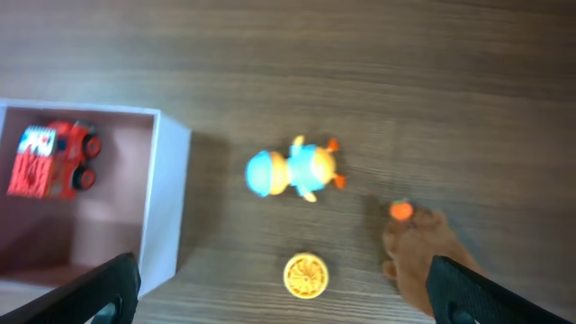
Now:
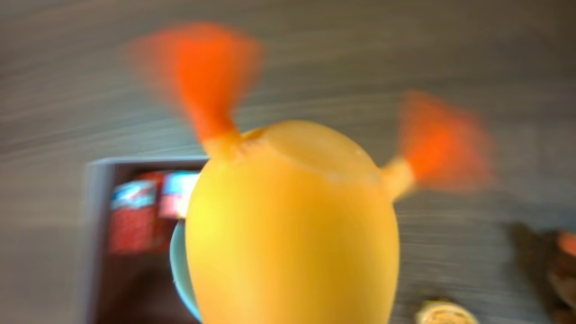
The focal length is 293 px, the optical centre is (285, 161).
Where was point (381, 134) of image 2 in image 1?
[279, 114]
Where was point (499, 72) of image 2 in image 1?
[378, 75]
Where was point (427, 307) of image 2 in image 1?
[294, 257]
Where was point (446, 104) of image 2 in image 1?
[334, 96]
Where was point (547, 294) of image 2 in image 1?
[381, 250]
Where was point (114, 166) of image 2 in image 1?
[20, 111]
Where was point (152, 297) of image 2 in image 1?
[54, 242]
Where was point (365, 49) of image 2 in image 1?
[277, 39]
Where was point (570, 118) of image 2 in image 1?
[419, 119]
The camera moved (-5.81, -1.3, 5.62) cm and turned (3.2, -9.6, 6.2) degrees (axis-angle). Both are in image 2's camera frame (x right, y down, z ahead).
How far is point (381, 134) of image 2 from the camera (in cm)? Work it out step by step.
Same point in image 1: (279, 114)
Lens distortion: small
Corrected for the turn = (279, 114) rotated by (-3.2, 9.6, -6.2) degrees = (324, 129)
Parallax in x = 324 - 381 = -57 px
Pixels from centre = 324 - 285 = 39 px
Depth = (focal length · move right - pixels from centre · move ahead) / parallax = (293 · (-5.81) - 39 · 5.62) / (-57) = (-1702.33 - 219.18) / (-57) = -1921.51 / (-57) = 33.7 cm
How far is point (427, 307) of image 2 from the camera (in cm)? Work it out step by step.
Same point in image 1: (294, 257)
Lens distortion: small
Corrected for the turn = (294, 257) rotated by (-3.2, 9.6, -6.2) degrees = (356, 274)
Parallax in x = 356 - 427 = -71 px
Pixels from centre = 356 - 285 = 71 px
Depth = (focal length · move right - pixels from centre · move ahead) / parallax = (293 · (-5.81) - 71 · 5.62) / (-71) = (-1702.33 - 399.02) / (-71) = -2101.35 / (-71) = 29.6 cm
